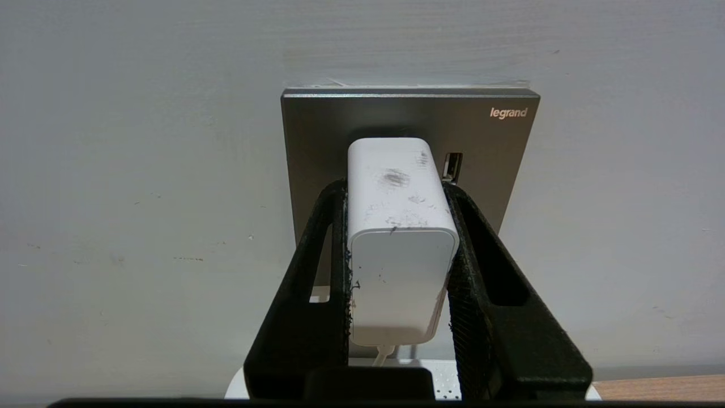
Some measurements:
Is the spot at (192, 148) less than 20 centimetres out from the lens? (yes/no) yes
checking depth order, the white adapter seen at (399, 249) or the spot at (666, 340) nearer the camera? the white adapter seen at (399, 249)
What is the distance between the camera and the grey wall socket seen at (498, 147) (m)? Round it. 0.13 metres
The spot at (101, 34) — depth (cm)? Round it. 11 centimetres
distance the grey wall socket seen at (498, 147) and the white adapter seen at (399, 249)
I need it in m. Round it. 0.06 metres
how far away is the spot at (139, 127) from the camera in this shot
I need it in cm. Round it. 13 centimetres
